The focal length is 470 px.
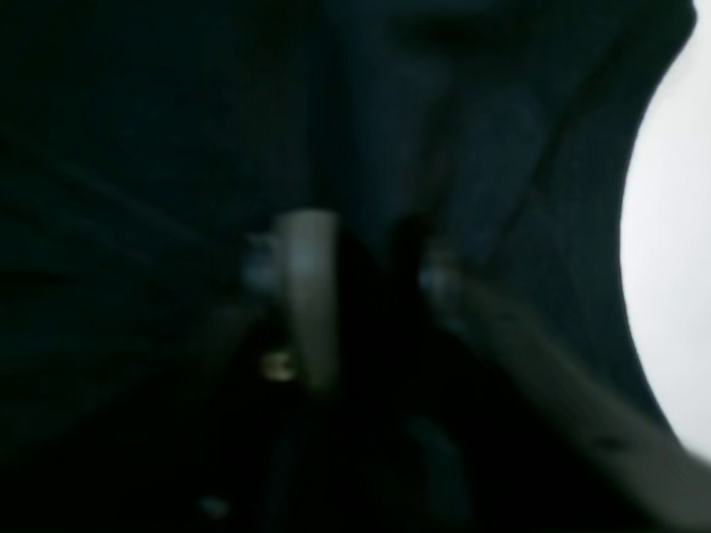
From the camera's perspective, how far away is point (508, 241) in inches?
5.06

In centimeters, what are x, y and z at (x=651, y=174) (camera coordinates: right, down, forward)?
(9.2, -2.8, 14.3)

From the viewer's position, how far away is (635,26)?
0.440ft

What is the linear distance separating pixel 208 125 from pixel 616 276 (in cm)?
12.2

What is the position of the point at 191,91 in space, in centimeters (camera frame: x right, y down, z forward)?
(-4.2, -4.5, 12.2)

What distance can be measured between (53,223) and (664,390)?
189mm

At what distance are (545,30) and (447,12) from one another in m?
0.029

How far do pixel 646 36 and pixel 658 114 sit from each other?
0.075ft

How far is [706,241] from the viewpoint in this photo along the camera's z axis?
15.0 cm

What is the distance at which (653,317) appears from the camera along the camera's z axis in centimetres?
14.6

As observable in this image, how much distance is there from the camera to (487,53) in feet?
0.421

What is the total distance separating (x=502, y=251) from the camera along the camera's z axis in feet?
0.421

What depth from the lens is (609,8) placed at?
0.132 m

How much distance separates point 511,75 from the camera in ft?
0.426

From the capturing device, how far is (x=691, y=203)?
0.149 meters

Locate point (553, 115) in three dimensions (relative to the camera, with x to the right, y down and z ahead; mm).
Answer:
(56, -42, 130)

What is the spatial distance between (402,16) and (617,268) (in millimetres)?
93

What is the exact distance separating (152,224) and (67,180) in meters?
0.025
